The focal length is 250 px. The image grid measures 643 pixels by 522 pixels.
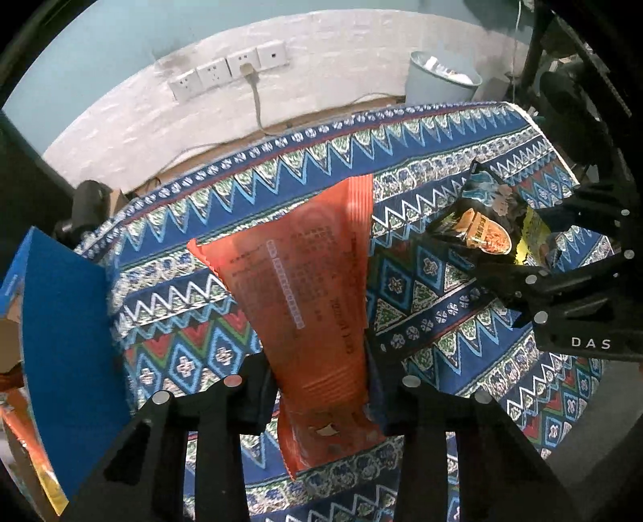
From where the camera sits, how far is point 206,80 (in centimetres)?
49.3

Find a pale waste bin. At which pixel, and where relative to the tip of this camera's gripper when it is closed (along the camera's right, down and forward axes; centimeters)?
(438, 80), offset (33.0, -56.2, 34.3)

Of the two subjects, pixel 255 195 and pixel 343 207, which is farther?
pixel 255 195

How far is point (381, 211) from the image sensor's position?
21.1 centimetres

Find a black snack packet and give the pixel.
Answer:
(482,217)

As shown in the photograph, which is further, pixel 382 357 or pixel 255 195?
pixel 255 195

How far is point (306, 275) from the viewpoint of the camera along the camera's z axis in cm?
9.5

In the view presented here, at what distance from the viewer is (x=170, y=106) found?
51.1 centimetres

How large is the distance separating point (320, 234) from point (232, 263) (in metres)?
0.04

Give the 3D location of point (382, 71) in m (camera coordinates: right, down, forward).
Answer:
(0.221, -0.703, 0.638)

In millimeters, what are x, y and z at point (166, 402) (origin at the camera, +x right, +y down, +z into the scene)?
(-50, 43, 60)

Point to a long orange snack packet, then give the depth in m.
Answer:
[306, 273], 0.096 m

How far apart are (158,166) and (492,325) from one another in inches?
38.51

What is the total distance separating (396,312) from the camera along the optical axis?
183 mm

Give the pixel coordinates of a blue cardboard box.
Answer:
(60, 321)

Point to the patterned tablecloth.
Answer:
(442, 313)

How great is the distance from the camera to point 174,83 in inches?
17.74

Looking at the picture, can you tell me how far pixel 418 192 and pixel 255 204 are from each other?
0.507 feet

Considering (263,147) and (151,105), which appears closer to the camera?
(263,147)

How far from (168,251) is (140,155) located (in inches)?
28.49

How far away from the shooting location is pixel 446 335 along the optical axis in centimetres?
17.4

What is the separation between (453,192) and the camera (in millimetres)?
218
